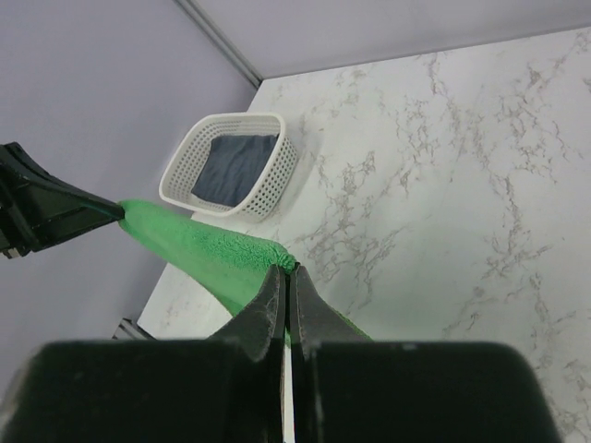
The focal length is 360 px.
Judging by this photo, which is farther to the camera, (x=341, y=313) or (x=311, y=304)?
(x=341, y=313)

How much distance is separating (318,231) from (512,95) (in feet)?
1.20

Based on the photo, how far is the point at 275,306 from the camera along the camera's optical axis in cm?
9.9

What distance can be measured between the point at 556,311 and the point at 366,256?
0.25 m

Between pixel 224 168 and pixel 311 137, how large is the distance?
0.755 feet

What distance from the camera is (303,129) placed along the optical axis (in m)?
0.79

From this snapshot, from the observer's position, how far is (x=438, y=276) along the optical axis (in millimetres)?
482

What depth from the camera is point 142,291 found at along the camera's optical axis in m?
0.90

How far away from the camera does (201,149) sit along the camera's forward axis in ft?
3.00

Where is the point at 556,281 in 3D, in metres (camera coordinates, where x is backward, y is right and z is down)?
(-0.403, 0.296, 0.066)

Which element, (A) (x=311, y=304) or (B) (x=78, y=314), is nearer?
(A) (x=311, y=304)

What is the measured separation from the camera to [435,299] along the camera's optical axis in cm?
47.1

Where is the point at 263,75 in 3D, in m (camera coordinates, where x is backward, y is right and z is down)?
(-0.998, -0.084, -0.408)

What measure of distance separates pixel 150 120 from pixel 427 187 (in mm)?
648

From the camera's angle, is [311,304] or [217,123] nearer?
[311,304]

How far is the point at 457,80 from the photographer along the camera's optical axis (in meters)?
0.61

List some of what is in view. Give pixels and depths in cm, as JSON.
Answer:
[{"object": "dark navy towel", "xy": [234, 167], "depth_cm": 84.2}]

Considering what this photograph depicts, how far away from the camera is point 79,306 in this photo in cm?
79.7
